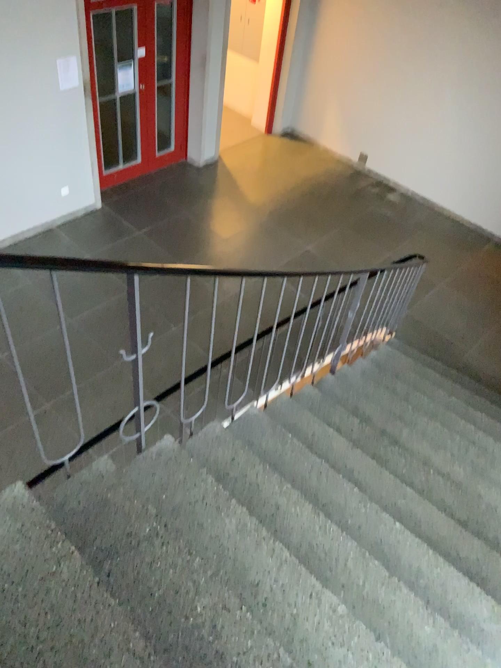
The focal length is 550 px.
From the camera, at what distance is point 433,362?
4.92 meters

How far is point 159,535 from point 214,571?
8.6 inches

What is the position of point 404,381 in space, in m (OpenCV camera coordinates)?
(1.17, 0.41, 4.20)

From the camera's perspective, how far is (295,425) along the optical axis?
2926 mm

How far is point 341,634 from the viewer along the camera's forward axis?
5.91 feet

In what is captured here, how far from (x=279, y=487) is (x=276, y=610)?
0.63m

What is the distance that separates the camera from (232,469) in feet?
7.71

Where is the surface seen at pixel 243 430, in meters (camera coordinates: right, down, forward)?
(-0.03, 0.50, 2.68)

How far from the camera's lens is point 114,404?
4.49 m

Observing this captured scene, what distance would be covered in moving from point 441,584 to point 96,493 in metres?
1.43

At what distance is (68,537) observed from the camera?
66.2 inches

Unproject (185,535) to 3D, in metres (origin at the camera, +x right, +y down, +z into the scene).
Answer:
(-0.22, 0.71, 1.90)

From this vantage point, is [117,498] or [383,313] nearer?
[117,498]

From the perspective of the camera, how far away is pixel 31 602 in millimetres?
1472

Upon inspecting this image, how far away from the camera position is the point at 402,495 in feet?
9.00

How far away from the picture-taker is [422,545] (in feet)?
8.00

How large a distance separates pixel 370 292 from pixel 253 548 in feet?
7.35

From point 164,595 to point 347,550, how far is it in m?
0.83

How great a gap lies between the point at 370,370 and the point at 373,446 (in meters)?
1.07
